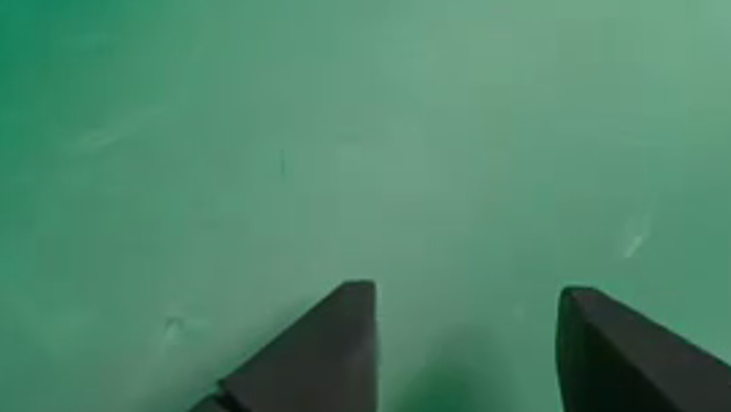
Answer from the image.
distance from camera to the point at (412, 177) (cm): 11
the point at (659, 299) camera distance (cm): 12
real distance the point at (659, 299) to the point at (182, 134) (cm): 7
